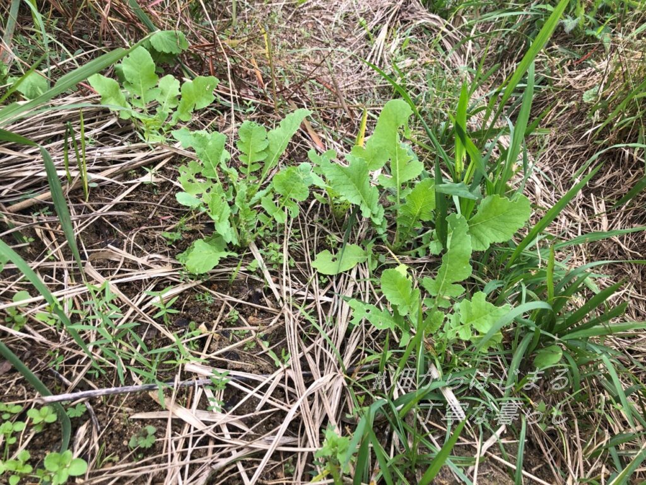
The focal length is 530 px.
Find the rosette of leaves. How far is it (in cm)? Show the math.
Location: (409, 203)
Endpoints: (311, 152), (505, 241)
Span in pixels = √((505 - 311)² + (241 - 152)²) = 213 px
Physical span ≈ 27.8 cm
Depth = focal length × physical span / span in pixels = 530 × 27.8 / 213 = 69.2 cm
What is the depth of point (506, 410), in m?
0.599
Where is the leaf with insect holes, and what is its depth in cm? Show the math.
Location: (452, 263)
Endpoints: (440, 305), (463, 218)
Span in pixels = √((463 - 440)² + (305 - 218)²) = 90 px
Physical span ≈ 10.9 cm
Depth = focal length × physical span / span in pixels = 530 × 10.9 / 90 = 64.2 cm
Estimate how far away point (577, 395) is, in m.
0.619
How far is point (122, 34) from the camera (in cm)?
79.7
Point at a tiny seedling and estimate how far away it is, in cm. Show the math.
Location: (16, 312)
Endpoints: (14, 329), (21, 291)
Span in pixels = √((21 - 14)² + (329 - 291)²) = 39 px
Physical span ≈ 4.1 cm
Depth = focal length × physical span / span in pixels = 530 × 4.1 / 39 = 55.7 cm
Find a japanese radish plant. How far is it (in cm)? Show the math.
Location: (241, 187)
Endpoints: (184, 263), (299, 109)
Span in pixels = √((299 - 184)² + (263 - 109)²) = 192 px
Physical span ≈ 24.8 cm
Depth = focal length × physical span / span in pixels = 530 × 24.8 / 192 = 68.5 cm
